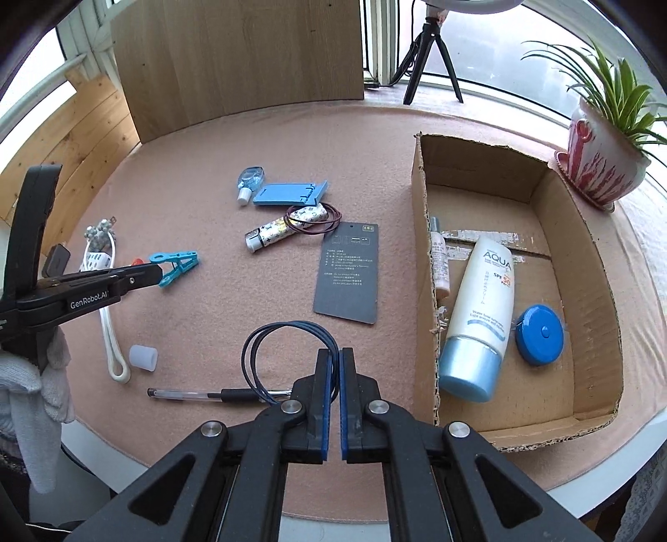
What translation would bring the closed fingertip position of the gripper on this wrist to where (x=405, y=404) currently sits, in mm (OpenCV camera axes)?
(49, 45, 35)

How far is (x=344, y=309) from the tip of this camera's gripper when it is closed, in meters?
0.07

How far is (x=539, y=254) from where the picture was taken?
20.1 centimetres

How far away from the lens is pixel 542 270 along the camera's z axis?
0.20 meters

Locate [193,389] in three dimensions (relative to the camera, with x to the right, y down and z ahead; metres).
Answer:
(-0.117, 0.083, 0.179)

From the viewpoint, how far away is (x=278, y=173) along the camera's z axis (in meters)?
0.29

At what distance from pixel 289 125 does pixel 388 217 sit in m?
0.25

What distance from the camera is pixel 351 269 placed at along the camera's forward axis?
0.707 feet

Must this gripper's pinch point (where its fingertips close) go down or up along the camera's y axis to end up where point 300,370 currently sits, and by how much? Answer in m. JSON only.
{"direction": "down", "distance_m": 0.023}

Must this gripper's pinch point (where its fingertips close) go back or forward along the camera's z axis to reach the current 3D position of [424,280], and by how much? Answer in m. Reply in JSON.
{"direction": "forward", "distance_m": 0.032}

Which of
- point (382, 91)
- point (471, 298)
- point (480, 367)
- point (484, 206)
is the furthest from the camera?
point (382, 91)

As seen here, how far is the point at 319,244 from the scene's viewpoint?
231 millimetres

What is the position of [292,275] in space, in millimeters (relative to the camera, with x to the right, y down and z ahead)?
(-36, -12, 219)

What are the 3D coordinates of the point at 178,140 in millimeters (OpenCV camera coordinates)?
(-323, -308, 392)

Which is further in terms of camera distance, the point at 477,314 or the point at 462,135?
the point at 462,135

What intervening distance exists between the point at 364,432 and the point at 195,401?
6.66 inches

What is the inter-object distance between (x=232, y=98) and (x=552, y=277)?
1.948 feet

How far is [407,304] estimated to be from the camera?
7.80 inches

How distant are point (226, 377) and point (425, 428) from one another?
16.3 cm

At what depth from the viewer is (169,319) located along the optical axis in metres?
0.21

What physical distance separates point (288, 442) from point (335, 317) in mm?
137

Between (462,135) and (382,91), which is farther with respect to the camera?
(382,91)

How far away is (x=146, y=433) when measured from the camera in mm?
160

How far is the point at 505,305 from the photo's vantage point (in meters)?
0.15

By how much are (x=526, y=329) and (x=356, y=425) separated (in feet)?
0.54

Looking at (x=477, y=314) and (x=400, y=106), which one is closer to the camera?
(x=477, y=314)

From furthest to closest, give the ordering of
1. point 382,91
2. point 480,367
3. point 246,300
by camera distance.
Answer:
point 382,91 > point 246,300 > point 480,367
